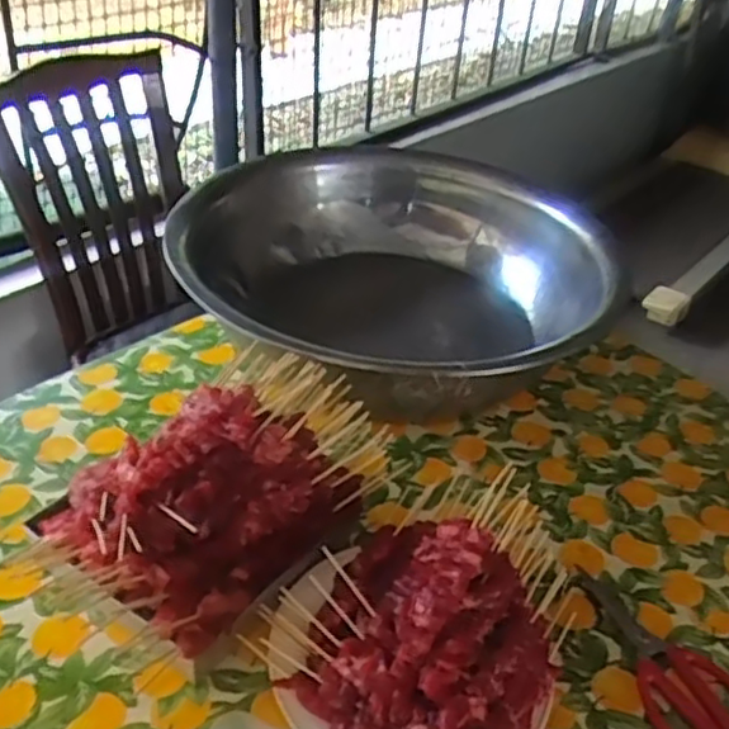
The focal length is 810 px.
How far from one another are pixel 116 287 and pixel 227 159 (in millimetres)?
462

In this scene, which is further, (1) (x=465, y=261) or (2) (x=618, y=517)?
(1) (x=465, y=261)

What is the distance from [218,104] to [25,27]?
1.507 feet

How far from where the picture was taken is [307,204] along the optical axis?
128.5 centimetres

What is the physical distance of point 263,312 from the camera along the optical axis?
1.202 m

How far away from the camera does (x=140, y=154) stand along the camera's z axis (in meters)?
1.643

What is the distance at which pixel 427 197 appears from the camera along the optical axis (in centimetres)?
136.2

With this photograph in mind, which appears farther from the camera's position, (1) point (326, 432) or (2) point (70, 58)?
(2) point (70, 58)

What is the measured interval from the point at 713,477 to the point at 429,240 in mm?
557

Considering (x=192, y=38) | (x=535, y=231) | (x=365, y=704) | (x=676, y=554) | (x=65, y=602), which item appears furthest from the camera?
(x=192, y=38)

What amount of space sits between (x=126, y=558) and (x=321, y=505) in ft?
0.615

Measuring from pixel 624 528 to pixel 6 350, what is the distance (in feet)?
3.928

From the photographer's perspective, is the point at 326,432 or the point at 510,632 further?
the point at 326,432

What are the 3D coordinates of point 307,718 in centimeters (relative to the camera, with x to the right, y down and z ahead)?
(-4.7, 29.3, 66.8)

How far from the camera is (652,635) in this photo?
0.786m

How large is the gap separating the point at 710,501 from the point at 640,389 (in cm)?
21.5

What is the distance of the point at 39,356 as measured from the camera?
1.600 metres

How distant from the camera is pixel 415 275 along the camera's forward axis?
1.352 m

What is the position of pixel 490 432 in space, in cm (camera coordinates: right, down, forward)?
(16.0, 8.7, 103.2)

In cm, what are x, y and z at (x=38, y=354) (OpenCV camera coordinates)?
(-64.1, -2.0, 159.9)

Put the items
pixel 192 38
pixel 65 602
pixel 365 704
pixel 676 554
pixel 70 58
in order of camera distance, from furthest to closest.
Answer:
pixel 192 38 → pixel 70 58 → pixel 676 554 → pixel 65 602 → pixel 365 704

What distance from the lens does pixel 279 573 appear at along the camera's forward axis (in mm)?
752

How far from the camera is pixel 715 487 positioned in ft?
3.259
